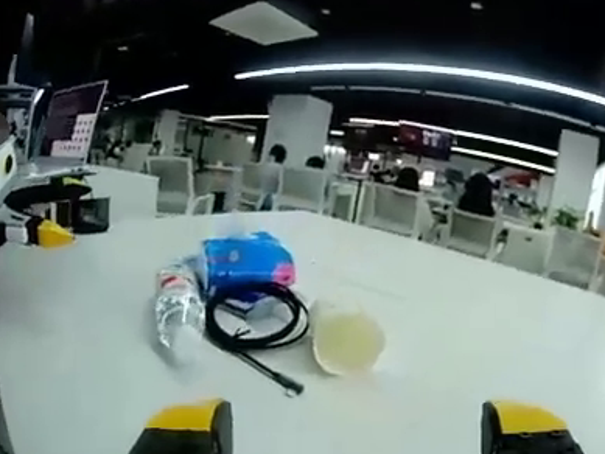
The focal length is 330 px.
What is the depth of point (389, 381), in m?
0.34
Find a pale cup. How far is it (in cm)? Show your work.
Location: (347, 341)
Edge pixels: (311, 338), (384, 338)
Size in pixels = 384 - 311 = 73 px
Real size: about 7.5 cm
Depth = focal length * real size / size in pixels = 330 * 7.5 / 73 = 33.9 cm
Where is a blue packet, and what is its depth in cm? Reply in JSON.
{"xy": [246, 261], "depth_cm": 45.8}
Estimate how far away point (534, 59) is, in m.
2.71
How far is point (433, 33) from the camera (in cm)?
285.9
